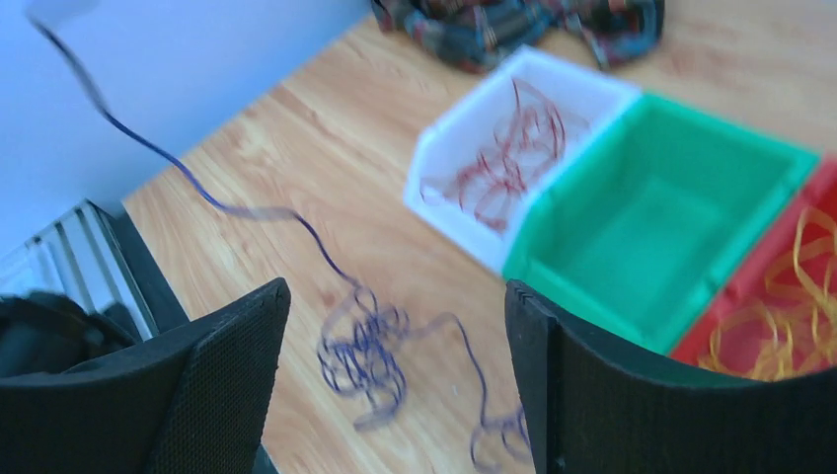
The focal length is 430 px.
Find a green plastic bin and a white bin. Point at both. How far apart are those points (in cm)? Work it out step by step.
Green plastic bin: at (646, 222), depth ≈ 35.6 cm
White bin: at (490, 158), depth ≈ 42.0 cm
Difference across the image ≈ 13.8 cm
Depth difference = 42.0 - 35.6 = 6.4 cm
Distance = √(difference across the image² + depth difference²) = √(13.8² + 6.4²) = 15.2 cm
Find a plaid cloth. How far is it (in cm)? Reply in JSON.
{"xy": [472, 32], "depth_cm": 49.9}
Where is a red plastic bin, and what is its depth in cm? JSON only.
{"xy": [742, 291], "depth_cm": 23.7}
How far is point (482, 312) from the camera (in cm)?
35.3
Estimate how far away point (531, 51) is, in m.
0.393
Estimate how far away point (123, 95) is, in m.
0.535
